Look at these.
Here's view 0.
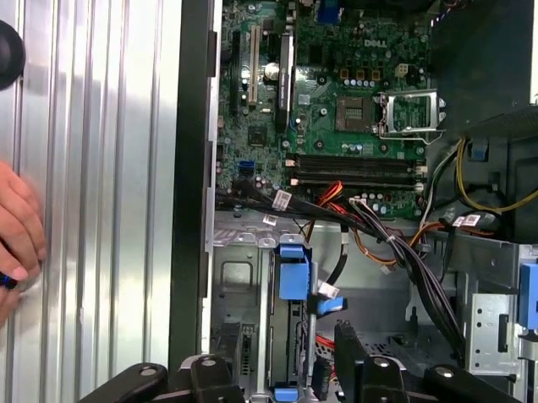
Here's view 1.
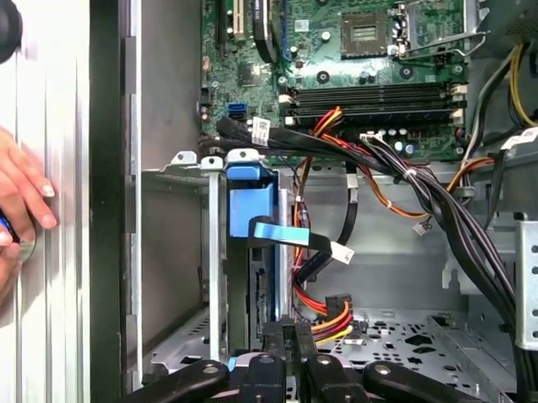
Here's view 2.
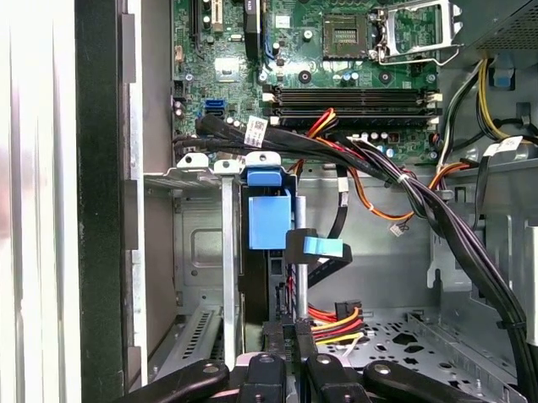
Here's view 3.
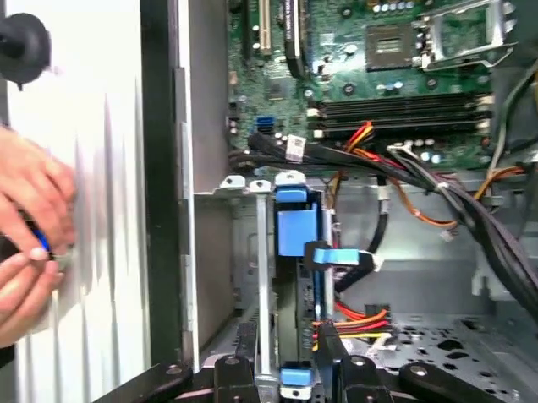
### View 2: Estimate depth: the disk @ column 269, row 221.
about 16.5 cm

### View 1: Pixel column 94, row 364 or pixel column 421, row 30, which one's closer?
pixel column 94, row 364

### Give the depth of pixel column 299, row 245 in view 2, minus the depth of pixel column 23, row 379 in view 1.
-24.5 cm

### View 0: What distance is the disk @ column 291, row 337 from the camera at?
about 24.7 cm

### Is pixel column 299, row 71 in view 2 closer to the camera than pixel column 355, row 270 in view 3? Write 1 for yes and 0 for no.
0

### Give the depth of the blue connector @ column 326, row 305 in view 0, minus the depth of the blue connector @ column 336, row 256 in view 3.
5.1 cm

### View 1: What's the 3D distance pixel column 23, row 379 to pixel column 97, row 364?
about 30.5 cm

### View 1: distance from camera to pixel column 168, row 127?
about 26.2 cm

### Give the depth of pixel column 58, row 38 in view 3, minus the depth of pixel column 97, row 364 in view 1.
21.9 cm

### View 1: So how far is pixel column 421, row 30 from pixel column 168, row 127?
about 23.7 cm

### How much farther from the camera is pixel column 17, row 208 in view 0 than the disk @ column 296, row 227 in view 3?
16.8 cm

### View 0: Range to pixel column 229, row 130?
about 37.9 cm

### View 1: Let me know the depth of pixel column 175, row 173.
about 21.1 cm

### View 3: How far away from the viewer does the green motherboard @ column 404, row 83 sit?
about 31.2 cm

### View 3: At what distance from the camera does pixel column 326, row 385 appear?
about 12.6 cm

